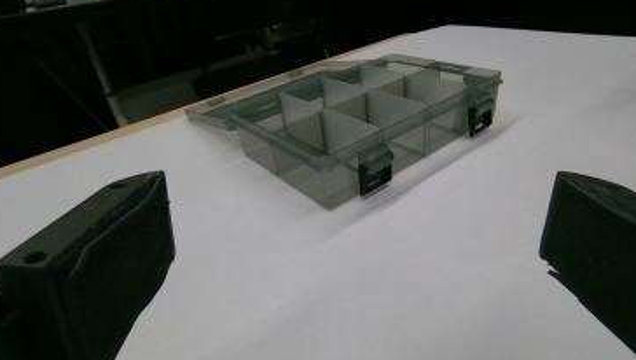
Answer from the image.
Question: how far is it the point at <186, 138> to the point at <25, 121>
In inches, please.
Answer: 57.6 inches.

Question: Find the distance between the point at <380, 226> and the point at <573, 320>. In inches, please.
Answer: 4.2 inches.

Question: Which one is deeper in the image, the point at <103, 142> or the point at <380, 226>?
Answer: The point at <103, 142>.

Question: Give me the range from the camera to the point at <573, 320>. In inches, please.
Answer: 6.2 inches.

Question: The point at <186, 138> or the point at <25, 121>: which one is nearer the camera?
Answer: The point at <186, 138>.

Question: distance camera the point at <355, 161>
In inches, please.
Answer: 9.5 inches.

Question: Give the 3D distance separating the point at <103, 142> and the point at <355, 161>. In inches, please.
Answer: 11.9 inches.

